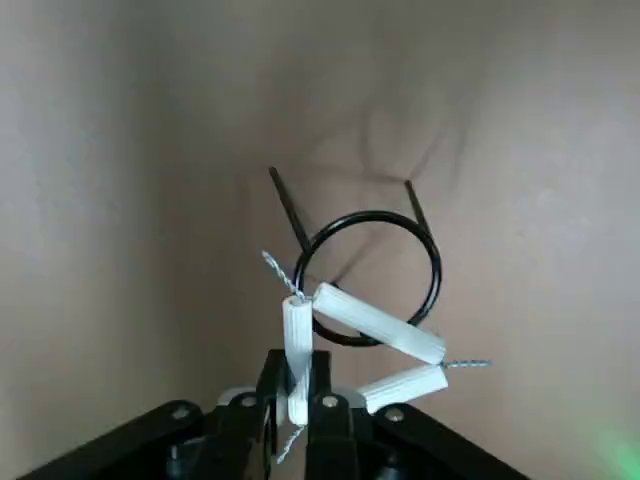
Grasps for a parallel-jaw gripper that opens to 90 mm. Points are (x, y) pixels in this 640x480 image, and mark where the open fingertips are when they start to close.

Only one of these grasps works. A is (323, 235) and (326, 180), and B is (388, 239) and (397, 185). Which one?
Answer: B

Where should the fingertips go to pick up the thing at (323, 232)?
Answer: [[365, 231], [369, 190]]

